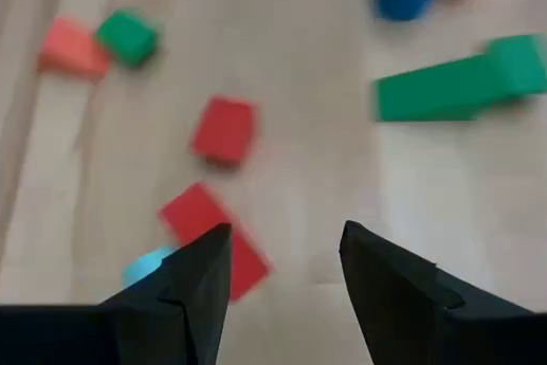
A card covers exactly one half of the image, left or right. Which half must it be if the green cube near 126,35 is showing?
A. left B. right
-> B
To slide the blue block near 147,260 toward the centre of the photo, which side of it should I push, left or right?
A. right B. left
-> B
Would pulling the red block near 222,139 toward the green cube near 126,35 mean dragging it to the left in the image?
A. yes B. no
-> A
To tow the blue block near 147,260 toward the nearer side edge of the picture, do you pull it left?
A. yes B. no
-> A
